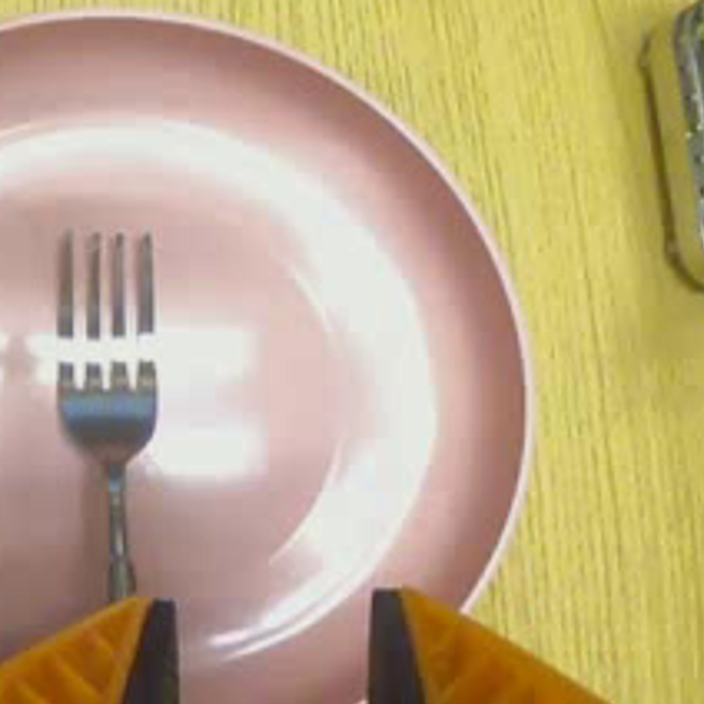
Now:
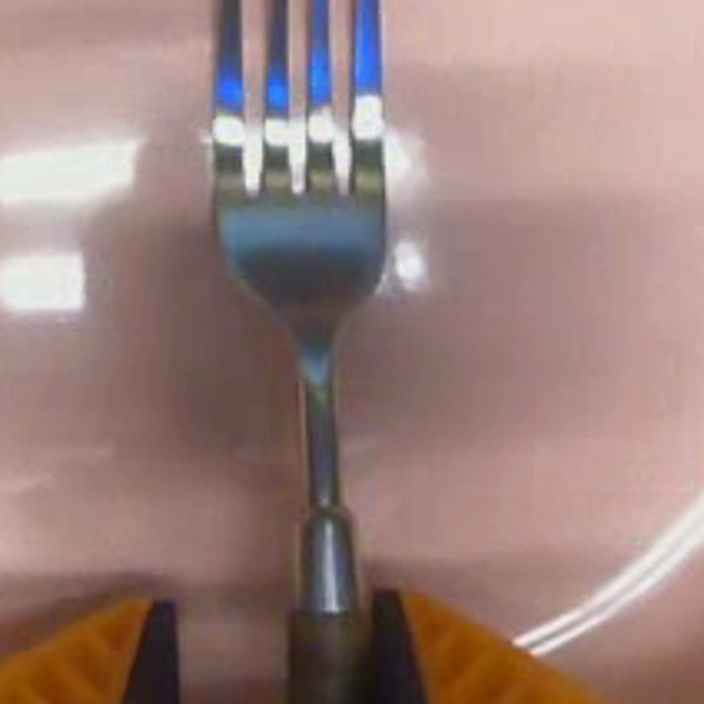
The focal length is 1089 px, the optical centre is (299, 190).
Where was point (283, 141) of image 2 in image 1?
[97, 359]
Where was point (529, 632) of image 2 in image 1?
[244, 654]
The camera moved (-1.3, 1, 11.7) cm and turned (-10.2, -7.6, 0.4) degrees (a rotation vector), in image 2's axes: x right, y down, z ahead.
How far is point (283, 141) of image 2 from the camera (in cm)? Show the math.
In image 1: (97, 359)
Lens distortion: too large to triangulate
Estimated depth: about 15.1 cm
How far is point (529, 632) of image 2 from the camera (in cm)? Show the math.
In image 1: (244, 654)
Lens distortion: too large to triangulate
Estimated depth: about 15.0 cm
